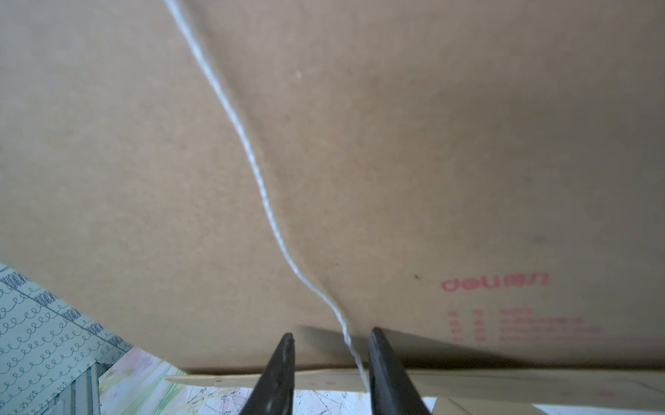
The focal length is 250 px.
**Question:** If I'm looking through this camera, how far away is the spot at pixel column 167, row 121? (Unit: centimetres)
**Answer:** Roughly 5.6 centimetres from the viewpoint.

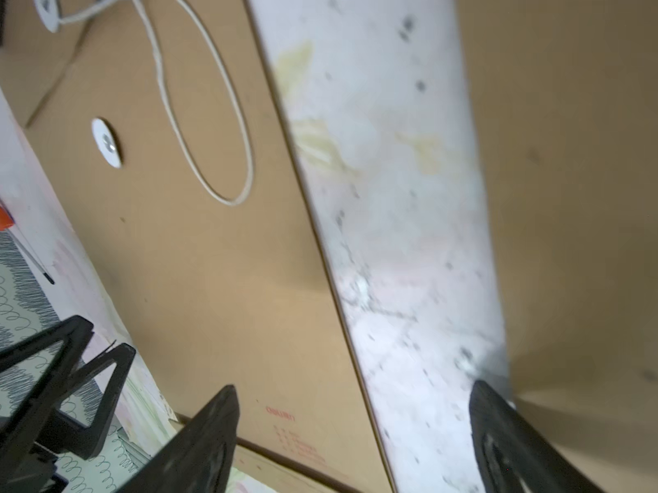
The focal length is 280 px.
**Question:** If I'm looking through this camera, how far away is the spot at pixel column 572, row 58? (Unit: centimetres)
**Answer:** Roughly 5.3 centimetres from the viewpoint.

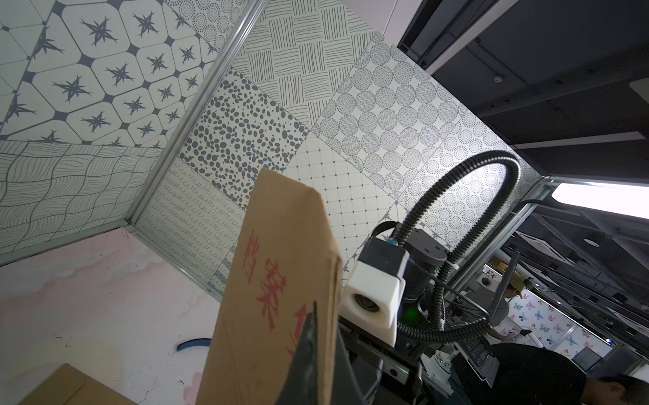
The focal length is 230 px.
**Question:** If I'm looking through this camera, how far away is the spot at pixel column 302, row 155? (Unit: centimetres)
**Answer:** Roughly 74.7 centimetres from the viewpoint.

